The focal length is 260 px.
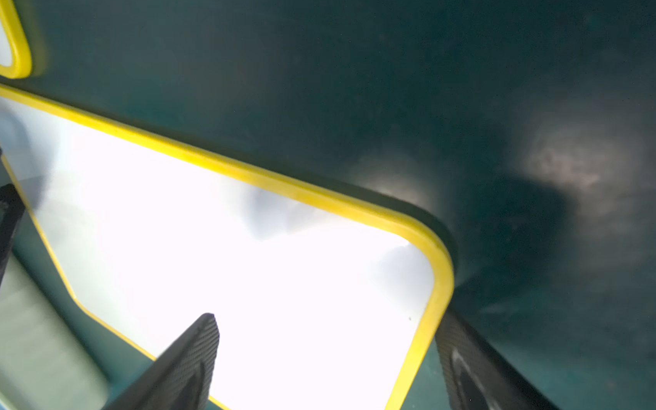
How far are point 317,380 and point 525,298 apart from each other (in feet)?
0.36

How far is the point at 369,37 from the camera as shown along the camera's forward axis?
0.07 meters

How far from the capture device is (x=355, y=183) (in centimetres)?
8.9

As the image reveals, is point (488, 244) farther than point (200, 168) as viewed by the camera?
No

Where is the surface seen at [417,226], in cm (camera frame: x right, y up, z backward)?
(2.9, -0.6, -8.6)

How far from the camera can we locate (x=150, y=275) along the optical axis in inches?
6.66

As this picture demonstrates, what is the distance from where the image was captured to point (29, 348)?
29.4 centimetres

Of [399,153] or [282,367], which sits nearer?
[399,153]

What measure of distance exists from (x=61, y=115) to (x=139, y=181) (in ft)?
0.18

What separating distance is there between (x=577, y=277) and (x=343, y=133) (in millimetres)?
77

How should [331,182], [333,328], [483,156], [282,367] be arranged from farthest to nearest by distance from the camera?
[282,367] > [333,328] > [331,182] > [483,156]

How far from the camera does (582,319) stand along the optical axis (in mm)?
82

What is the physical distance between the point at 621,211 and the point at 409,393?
104 mm

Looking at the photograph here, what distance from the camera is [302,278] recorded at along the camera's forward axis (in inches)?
4.50

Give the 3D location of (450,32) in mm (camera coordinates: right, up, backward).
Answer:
(30, 39, -61)

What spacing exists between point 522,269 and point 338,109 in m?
0.07

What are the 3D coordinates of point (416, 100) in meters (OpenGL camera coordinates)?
(0.024, 0.027, -0.071)

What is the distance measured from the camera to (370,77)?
7.2 cm

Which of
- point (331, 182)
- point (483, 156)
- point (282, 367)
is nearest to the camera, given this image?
point (483, 156)

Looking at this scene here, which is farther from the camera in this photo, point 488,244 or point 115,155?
point 115,155

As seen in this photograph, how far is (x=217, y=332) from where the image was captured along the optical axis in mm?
102

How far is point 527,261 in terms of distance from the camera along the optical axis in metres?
0.08

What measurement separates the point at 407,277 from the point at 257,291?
74mm
